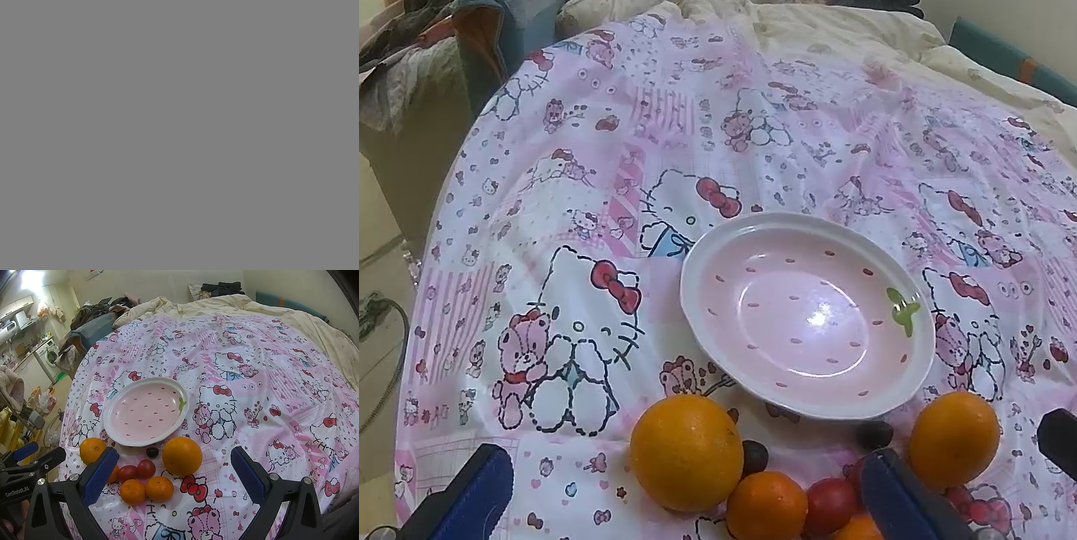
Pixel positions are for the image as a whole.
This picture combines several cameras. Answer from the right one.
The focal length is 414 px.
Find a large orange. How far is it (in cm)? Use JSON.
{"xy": [687, 452], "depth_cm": 18.7}
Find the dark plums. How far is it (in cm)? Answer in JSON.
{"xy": [754, 456], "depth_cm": 22.7}
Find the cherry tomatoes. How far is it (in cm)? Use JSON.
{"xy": [831, 505], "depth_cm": 20.1}
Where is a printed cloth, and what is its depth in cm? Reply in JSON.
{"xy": [564, 224], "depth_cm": 30.4}
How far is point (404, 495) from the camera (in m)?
0.234
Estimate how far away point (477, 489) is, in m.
0.084
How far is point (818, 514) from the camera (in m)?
0.200
